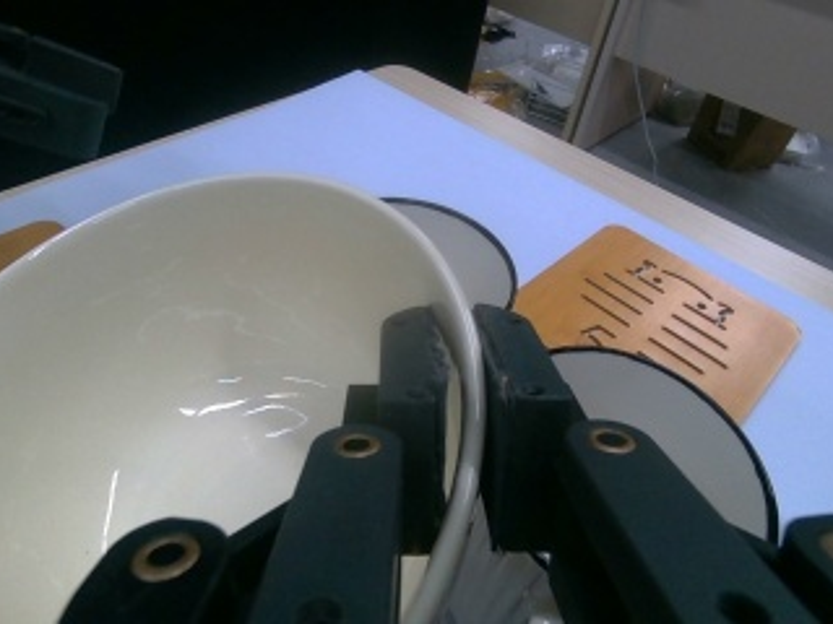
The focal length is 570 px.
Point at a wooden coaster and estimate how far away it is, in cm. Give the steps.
Pixel: (620, 297)
Edge pixels: (553, 268), (765, 384)
Size in pixels = sqrt((765 - 553)^2 + (384 - 268)^2) = 242 px
Real size: about 13.6 cm
Distance = focal length * real size / size in pixels = 570 * 13.6 / 242 = 32.0 cm
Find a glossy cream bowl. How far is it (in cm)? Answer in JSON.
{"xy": [115, 399], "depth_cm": 13.8}
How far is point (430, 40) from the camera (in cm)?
143.0
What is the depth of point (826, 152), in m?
2.02
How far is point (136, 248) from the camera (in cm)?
12.1
